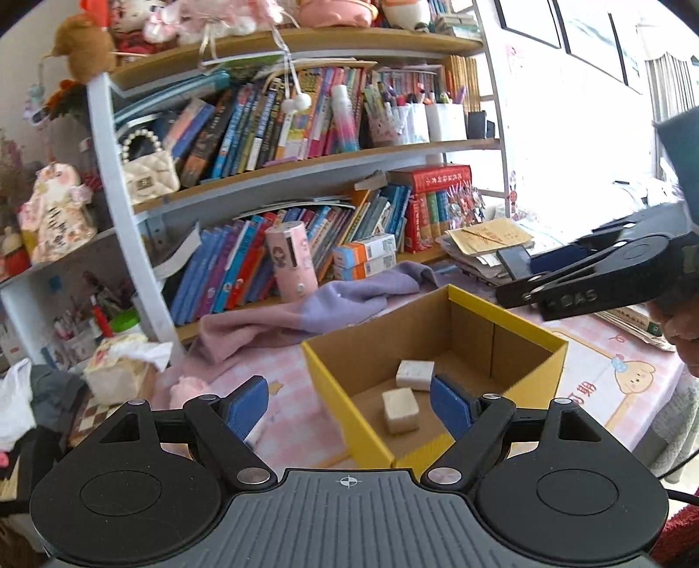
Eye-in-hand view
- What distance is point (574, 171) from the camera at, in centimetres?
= 133.9
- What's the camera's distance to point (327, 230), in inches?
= 28.7
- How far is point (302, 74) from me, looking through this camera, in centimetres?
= 58.3
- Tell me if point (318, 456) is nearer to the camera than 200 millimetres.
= No
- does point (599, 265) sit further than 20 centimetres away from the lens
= No
